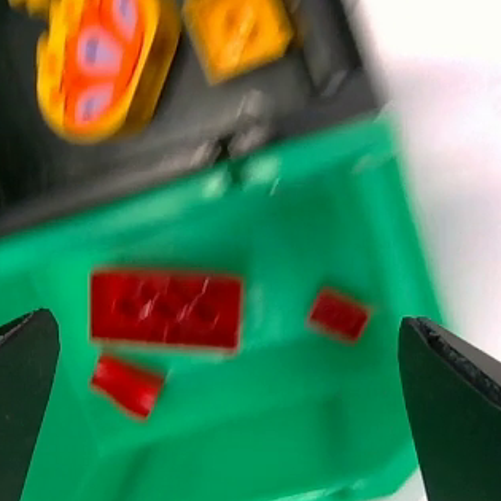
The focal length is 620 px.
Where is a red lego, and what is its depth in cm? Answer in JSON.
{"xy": [137, 304], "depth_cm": 26.2}
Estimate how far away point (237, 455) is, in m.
0.251
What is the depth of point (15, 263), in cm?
20.5
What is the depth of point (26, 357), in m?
0.131
